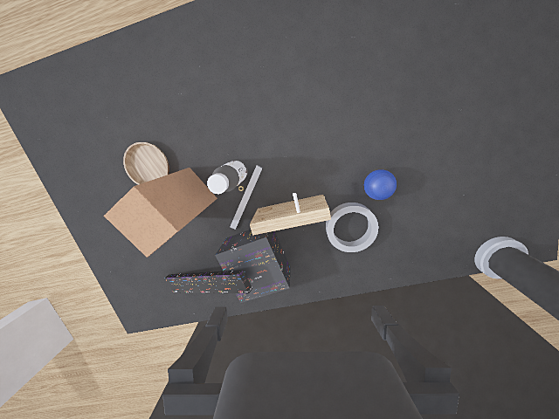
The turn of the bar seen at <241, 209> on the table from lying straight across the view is 65°.
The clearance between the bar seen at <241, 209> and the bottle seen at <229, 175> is 10 millimeters.
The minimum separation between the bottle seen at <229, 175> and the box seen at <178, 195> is 52 millimeters.
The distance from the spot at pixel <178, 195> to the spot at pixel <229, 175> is 94 millimeters.
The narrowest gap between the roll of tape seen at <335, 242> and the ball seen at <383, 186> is 24 millimeters.
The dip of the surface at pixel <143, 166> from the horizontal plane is 0°.
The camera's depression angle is 71°.
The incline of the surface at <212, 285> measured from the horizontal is 24°.
